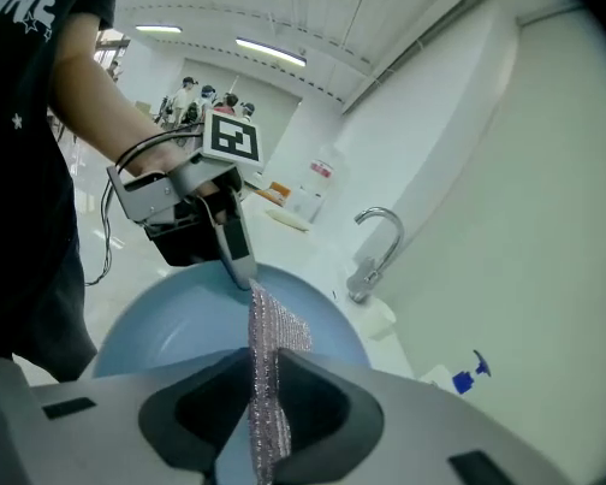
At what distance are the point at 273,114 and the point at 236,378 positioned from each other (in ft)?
15.134

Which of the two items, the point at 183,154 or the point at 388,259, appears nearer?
the point at 183,154

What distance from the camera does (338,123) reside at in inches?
143.06

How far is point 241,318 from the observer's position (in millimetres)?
170

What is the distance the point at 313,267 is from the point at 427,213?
0.538 meters

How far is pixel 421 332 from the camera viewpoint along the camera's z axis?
18.90 inches

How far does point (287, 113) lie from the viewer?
361.8cm

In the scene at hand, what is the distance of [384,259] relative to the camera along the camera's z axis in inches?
19.59

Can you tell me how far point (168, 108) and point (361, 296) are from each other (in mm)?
3755

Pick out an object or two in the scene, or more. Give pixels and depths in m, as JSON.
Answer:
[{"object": "scrubber", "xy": [278, 336], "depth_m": 0.108}]

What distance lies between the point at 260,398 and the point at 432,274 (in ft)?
2.179

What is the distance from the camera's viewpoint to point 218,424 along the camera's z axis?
0.186 ft

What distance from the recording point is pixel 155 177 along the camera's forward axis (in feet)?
0.438

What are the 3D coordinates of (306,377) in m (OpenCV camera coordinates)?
(0.004, 0.064, 0.075)

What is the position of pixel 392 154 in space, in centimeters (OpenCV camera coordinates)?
(49.3, -47.3, 92.6)

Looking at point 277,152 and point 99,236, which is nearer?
point 99,236

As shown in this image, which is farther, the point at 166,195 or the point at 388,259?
the point at 388,259

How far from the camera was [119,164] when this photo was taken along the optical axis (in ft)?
0.407
